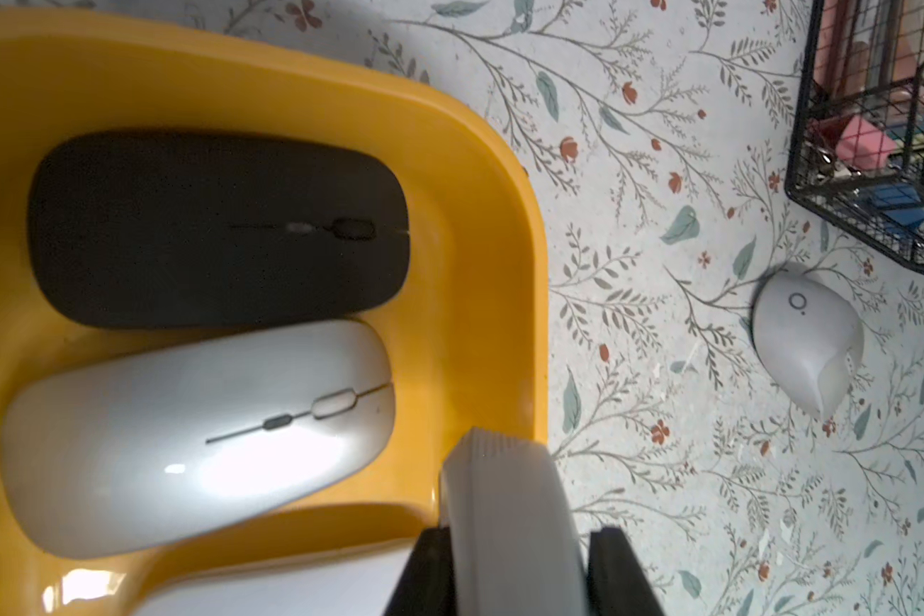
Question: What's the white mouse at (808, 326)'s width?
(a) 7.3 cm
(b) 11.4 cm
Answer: (a) 7.3 cm

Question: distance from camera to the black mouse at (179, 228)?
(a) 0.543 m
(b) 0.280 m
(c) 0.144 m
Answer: (c) 0.144 m

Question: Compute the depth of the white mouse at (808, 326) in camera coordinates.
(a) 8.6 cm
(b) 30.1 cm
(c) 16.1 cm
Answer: (b) 30.1 cm

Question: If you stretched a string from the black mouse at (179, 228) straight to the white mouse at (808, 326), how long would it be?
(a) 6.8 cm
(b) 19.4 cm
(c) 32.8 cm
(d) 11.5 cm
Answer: (c) 32.8 cm

